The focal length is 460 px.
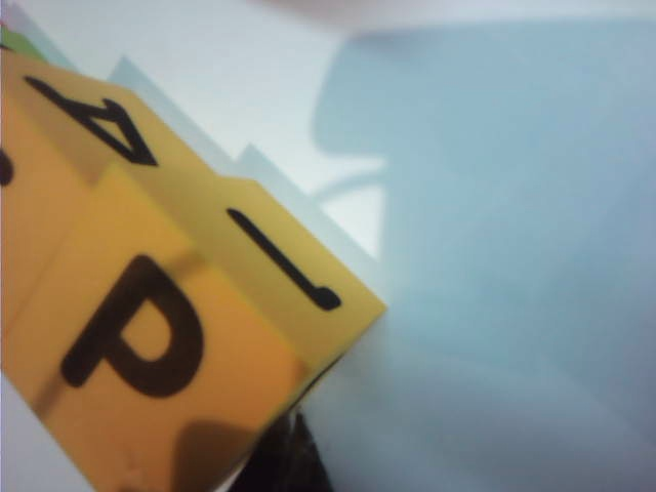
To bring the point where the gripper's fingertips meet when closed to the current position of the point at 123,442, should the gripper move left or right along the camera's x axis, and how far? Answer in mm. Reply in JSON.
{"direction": "left", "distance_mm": 29}

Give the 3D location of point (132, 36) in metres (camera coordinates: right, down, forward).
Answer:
(-0.060, -0.062, 0.139)

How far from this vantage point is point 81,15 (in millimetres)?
146

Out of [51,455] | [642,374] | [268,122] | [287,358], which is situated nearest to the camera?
[287,358]

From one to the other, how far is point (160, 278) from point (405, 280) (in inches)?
2.29

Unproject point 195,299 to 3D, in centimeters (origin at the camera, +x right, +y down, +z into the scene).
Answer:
(-2.3, 0.9, 7.7)

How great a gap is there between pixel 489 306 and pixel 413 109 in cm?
5.0

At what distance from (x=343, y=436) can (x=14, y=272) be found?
0.276 feet

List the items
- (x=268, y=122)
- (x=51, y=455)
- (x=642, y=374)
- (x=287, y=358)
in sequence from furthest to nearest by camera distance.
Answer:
1. (x=51, y=455)
2. (x=268, y=122)
3. (x=642, y=374)
4. (x=287, y=358)

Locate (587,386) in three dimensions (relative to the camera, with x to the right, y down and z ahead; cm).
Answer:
(5.5, 3.1, 10.1)

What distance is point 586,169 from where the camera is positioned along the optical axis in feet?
0.324

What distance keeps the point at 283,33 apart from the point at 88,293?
0.262 feet

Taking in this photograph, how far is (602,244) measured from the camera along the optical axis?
0.098 meters

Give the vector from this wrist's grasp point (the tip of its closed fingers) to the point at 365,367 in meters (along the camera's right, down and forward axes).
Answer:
(0.017, -0.006, 0.023)

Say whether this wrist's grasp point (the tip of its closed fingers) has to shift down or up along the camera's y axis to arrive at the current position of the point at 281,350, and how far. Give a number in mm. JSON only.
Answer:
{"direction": "up", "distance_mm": 21}

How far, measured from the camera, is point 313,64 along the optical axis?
0.119m

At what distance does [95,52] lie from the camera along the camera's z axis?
144mm

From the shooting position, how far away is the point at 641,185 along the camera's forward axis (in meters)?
0.095

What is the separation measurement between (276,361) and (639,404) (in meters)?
0.078

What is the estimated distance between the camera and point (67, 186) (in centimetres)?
8.5

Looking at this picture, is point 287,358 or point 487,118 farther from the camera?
point 487,118

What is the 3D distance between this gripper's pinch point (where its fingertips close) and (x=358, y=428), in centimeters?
3.1

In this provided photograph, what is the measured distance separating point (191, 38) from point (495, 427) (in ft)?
0.423

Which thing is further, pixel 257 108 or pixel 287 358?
pixel 257 108

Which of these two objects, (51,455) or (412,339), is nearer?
(412,339)

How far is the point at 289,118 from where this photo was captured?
122mm

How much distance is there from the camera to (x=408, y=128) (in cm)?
11.1
